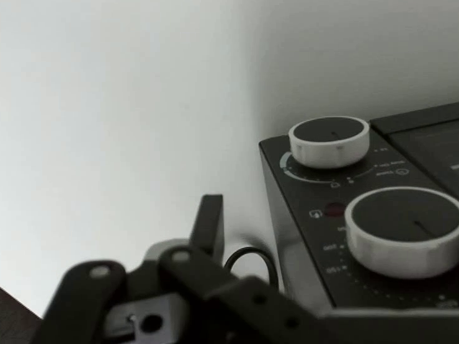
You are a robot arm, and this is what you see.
What's the grasp width for the bottom knob? Answer in a sentence.

The real-world width of the bottom knob is close to 4.1 cm.

distance from camera to the bottom knob? Answer in a sentence.

The bottom knob appears at a camera distance of 22.3 cm.

